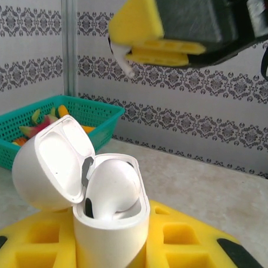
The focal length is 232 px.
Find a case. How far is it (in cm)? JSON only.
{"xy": [112, 235], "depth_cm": 5.4}
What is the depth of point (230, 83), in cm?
61.5
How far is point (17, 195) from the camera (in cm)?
48.6
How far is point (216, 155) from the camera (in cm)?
69.8
